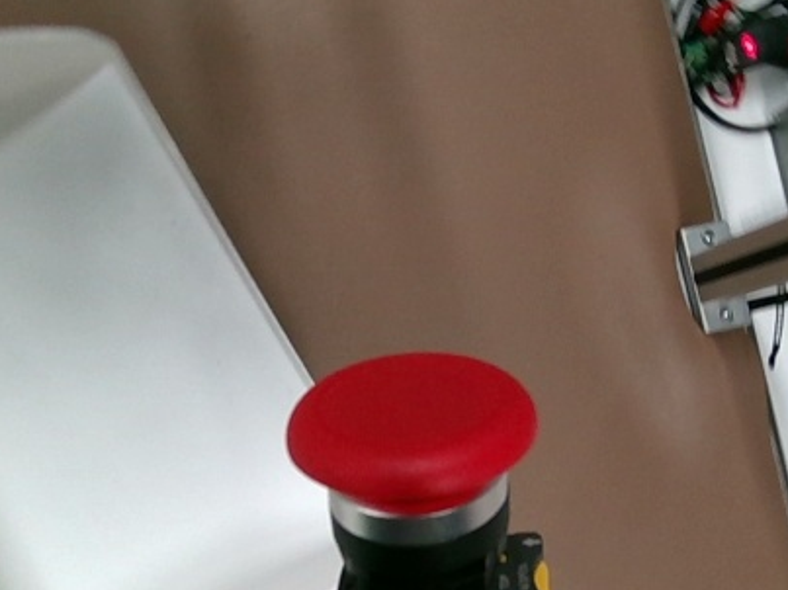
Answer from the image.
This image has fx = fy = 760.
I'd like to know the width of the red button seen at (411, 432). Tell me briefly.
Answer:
Around 3.8cm, I'd say.
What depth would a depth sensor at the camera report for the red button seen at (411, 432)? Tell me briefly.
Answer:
The depth is 11.3cm.
